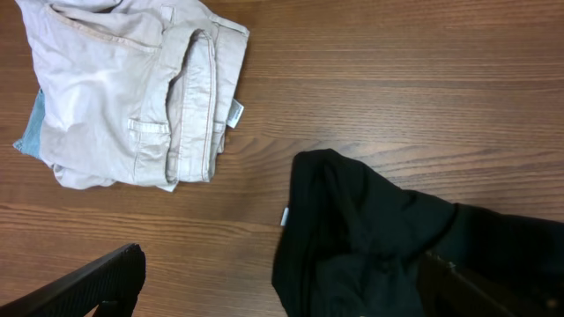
| range to the folded cream-beige garment at (124, 98) | 0.364 m |
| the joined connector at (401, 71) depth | Joined connector not visible |
| the small white label at (285, 217) depth | 0.404 m |
